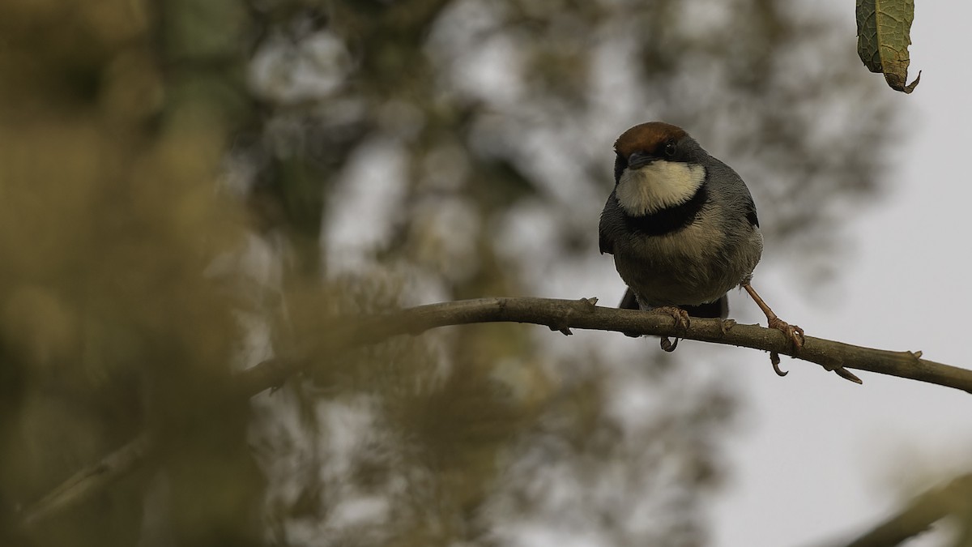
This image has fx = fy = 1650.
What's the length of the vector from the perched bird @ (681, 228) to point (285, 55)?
11.2 cm
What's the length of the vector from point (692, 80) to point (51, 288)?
30.2 cm
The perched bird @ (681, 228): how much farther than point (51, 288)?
22.2 cm
